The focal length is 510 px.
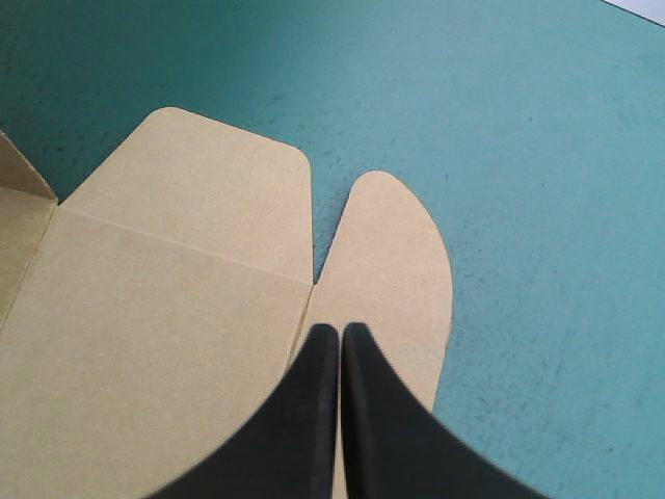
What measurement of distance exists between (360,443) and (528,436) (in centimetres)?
32.5

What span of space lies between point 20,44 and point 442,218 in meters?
0.348

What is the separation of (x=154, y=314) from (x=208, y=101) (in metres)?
0.165

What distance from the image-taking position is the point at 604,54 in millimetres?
440

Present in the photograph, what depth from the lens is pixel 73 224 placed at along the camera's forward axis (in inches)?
14.25

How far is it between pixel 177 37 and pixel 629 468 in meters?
0.455

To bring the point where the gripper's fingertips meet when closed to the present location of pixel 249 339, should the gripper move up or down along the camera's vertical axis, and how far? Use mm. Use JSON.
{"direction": "down", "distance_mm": 46}

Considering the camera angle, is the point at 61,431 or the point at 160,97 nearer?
the point at 61,431

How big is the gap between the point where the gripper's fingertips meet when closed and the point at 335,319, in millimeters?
241

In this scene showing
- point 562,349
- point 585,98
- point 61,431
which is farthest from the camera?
point 585,98

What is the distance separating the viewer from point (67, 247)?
357 millimetres

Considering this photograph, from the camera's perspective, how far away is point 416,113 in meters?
0.410

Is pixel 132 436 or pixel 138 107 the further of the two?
pixel 138 107

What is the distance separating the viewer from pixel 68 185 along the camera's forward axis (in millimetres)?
370

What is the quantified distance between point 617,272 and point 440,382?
16.1cm

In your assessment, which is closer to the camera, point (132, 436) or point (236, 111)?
point (132, 436)

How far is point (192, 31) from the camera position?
41.2 centimetres

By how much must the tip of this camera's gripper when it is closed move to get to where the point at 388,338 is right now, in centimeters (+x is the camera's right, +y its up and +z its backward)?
(3.8, -4.7, -23.9)

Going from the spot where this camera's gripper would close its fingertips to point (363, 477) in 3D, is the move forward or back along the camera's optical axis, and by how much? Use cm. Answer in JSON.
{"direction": "back", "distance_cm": 5.6}

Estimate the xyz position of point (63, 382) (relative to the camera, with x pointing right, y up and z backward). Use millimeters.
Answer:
(-172, -101, -334)

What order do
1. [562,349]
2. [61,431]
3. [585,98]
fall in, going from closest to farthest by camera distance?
[61,431] < [562,349] < [585,98]

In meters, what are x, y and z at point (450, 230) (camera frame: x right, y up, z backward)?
(0.089, -0.004, -0.386)

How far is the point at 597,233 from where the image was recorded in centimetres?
39.6

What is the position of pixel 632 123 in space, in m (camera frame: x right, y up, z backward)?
(0.246, 0.083, -0.424)

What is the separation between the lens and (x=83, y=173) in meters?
0.373

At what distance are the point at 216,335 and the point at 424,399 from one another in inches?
5.85

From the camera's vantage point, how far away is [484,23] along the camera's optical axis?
43.8 cm
